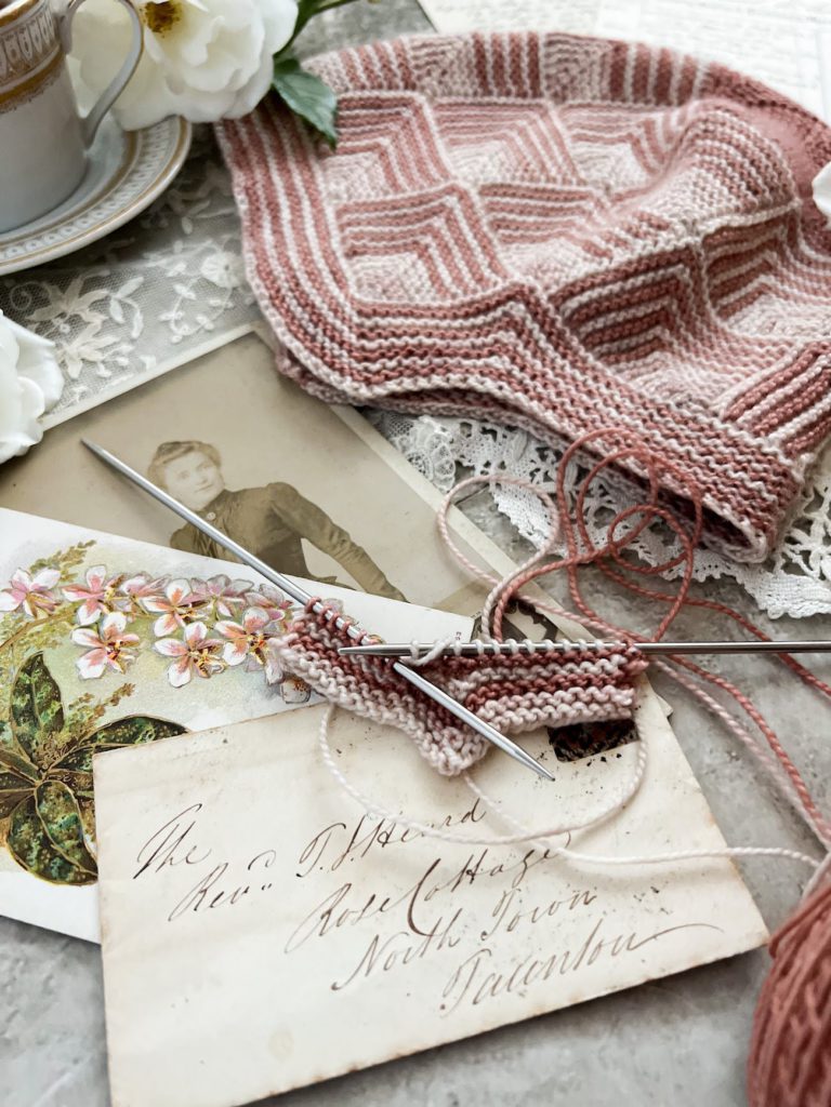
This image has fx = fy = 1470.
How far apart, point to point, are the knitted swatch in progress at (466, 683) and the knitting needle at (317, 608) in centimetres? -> 3.7 cm.
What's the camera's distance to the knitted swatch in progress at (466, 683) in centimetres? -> 32.0 cm.
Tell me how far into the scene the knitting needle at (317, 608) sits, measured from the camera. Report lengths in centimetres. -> 32.6 cm.
